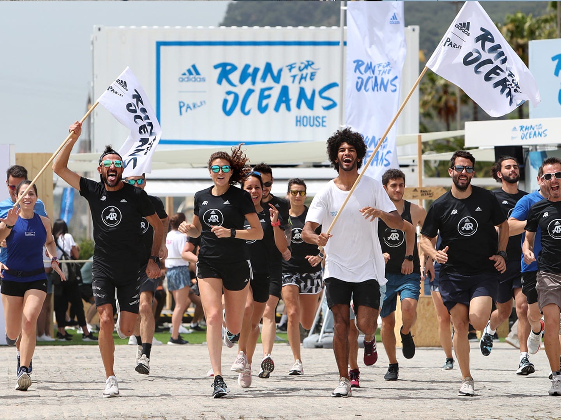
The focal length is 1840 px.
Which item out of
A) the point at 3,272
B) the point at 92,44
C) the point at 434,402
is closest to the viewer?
the point at 434,402

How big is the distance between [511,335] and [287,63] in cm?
1434

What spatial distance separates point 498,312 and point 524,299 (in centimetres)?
42

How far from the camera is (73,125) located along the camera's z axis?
16.1 m

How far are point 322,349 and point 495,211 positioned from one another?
11.9 meters

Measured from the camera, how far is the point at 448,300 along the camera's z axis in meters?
16.0

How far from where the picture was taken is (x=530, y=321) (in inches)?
744

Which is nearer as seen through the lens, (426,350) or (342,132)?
(342,132)

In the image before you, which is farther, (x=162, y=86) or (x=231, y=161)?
(x=162, y=86)

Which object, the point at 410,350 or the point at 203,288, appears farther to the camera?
the point at 410,350

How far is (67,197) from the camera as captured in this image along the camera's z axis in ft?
255

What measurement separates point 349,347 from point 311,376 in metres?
3.70

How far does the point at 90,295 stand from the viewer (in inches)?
1236

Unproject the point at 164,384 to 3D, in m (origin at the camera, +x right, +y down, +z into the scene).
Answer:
(-1.12, 1.69, 17.81)

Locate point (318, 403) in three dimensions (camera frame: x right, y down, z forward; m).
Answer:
(0.30, 1.53, 14.57)

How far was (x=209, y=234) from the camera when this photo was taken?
52.5ft

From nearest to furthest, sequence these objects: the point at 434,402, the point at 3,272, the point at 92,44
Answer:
the point at 434,402 < the point at 3,272 < the point at 92,44

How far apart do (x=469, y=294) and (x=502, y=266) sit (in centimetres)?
42

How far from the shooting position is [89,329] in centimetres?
3241

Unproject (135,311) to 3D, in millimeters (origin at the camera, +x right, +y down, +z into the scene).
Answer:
(-1291, 909, 16422)

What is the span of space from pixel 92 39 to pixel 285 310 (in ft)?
28.8

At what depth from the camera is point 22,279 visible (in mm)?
17562

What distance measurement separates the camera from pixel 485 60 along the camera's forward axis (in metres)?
17.5
